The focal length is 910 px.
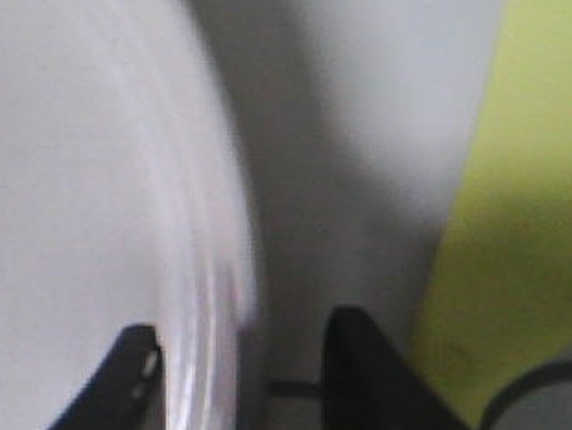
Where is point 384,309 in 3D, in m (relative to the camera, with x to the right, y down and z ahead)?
(0.014, 0.014, 0.136)

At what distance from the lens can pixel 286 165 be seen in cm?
14.2

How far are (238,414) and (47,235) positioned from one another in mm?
49

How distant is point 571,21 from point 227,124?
5.4cm

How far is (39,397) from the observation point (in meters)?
0.160

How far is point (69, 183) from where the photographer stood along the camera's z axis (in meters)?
0.158

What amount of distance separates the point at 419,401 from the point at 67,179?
8.7cm

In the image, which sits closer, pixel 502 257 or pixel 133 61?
pixel 502 257

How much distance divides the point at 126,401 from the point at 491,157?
2.44 inches

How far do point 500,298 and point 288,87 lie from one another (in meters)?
0.045

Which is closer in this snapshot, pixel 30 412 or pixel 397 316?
pixel 397 316

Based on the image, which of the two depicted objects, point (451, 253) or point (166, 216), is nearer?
point (451, 253)

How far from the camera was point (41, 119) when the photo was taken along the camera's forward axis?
16.0 cm

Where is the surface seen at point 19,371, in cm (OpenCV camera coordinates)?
(-4.7, 2.8, 16.2)

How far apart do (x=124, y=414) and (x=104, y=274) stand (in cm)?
6.8

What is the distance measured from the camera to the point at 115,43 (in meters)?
0.154

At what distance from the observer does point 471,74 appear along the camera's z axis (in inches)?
5.13

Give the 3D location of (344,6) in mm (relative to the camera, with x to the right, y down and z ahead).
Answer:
(9, -32, 138)

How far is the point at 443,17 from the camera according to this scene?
0.132 metres

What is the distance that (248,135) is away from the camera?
5.68 inches

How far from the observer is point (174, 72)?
5.88 inches
